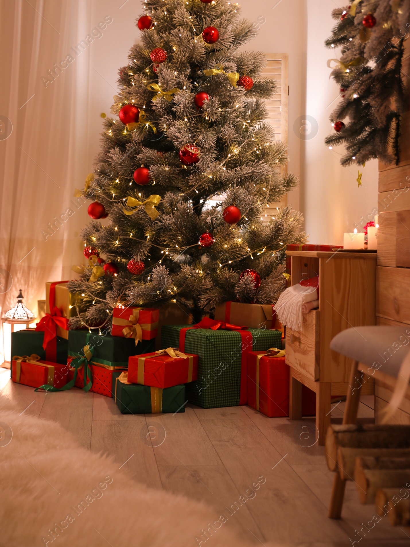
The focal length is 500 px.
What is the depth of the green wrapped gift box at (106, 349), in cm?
223.6
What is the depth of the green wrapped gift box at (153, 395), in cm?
197.9
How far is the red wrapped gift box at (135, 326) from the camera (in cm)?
224.0
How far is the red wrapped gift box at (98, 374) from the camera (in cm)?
224.4
